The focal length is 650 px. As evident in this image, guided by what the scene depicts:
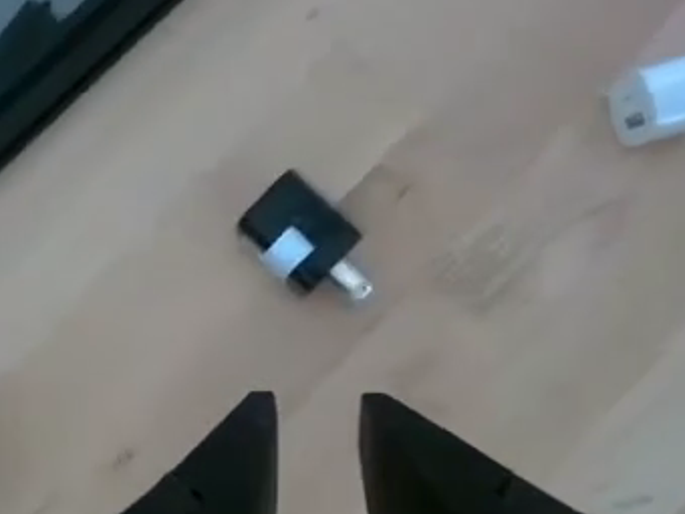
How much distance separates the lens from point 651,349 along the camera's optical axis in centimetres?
28.4

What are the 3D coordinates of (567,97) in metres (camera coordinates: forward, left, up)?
(0.300, -0.095, 0.068)

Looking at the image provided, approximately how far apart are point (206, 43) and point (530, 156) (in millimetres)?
147

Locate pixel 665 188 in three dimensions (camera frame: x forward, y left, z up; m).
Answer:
(0.298, -0.135, 0.028)

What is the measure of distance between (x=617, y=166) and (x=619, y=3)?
74mm

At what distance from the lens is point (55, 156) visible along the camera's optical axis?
0.27 metres

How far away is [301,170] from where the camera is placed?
0.28m

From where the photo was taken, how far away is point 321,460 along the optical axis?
258mm

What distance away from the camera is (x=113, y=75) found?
27.5 centimetres

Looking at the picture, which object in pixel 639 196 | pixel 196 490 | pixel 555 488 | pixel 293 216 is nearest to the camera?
pixel 196 490

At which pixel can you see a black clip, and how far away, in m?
[299, 234], 0.240 m

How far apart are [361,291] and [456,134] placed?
0.277ft

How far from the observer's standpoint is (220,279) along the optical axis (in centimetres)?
26.5

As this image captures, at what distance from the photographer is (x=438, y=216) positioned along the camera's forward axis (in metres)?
0.28

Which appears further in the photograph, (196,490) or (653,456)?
(653,456)

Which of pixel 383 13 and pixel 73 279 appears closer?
pixel 73 279

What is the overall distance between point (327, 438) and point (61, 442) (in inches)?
4.21

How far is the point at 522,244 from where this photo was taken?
28.5 centimetres
